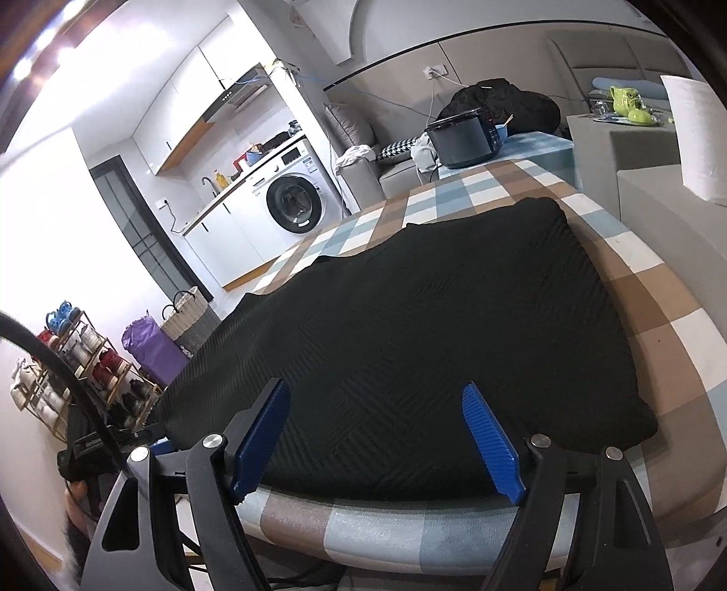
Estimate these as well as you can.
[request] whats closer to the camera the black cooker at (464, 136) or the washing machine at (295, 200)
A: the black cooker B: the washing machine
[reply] A: the black cooker
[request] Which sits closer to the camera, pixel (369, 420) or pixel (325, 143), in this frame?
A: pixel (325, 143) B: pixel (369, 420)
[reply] B: pixel (369, 420)
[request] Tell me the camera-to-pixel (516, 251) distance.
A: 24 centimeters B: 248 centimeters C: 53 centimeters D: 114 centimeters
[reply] A: 24 centimeters
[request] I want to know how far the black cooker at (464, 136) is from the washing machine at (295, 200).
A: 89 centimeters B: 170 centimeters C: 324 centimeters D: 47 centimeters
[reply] B: 170 centimeters
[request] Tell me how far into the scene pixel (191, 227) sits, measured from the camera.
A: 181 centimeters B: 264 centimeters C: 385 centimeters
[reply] B: 264 centimeters
